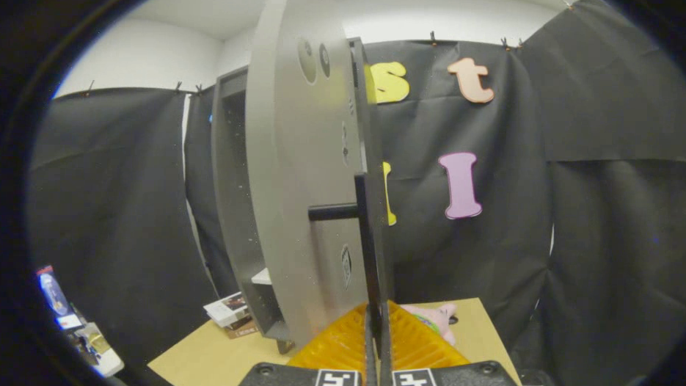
depth to the surface at (428,197):
508mm
the surface at (400,118) camera distance:
515mm
Euclidean distance the surface at (435,177) to the surface at (433,201):
62mm
distance from camera to the surface at (489,155):
472mm
range the surface at (398,164) to the surface at (489,155):
218mm
